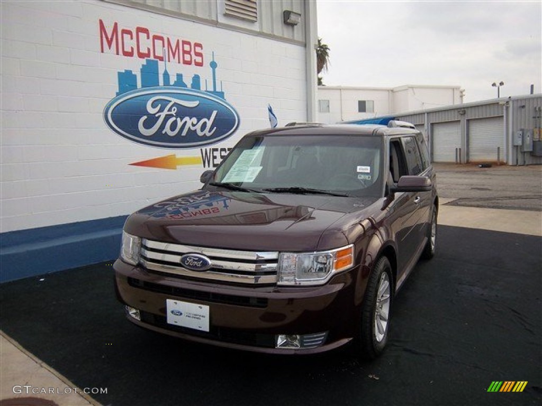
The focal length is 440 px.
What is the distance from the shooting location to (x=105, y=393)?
2.82 metres

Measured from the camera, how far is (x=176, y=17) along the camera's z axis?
688cm

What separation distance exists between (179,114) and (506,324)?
17.5ft

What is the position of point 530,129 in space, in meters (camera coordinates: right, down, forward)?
(14.21, -4.05, 23.94)

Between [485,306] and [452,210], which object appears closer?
[485,306]

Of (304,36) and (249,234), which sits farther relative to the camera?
(304,36)

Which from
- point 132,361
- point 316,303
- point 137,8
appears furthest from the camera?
point 137,8

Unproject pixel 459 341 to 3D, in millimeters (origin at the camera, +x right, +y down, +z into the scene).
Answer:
(1514, 1115, 3502)

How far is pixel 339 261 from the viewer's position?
2.66 meters

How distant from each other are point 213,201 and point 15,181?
3226mm

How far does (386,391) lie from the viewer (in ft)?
9.16

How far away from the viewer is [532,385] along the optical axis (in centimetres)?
288

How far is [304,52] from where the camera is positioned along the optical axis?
9.15 m

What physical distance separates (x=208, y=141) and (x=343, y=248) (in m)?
5.19

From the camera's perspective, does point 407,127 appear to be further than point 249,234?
Yes

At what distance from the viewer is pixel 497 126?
83.6 ft

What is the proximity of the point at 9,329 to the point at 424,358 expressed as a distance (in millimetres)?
3471

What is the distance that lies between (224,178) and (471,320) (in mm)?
2584

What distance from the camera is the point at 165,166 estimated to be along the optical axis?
6824 mm

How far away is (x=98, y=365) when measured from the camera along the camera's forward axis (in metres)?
3.18

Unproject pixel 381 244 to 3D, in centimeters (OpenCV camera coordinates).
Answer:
(79, 30, 310)

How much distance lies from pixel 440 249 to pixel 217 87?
14.7ft

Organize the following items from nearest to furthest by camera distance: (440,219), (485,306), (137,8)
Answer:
(485,306) < (137,8) < (440,219)
